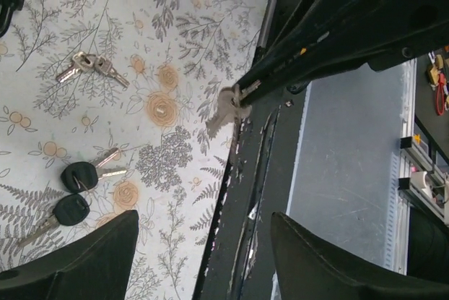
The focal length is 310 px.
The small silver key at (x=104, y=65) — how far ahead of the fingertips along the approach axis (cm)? 20.3 centimetres
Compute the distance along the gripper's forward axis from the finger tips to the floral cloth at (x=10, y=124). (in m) 0.118 metres
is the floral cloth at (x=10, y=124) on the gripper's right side nope
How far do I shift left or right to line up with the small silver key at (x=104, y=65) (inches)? left 4.0 inches
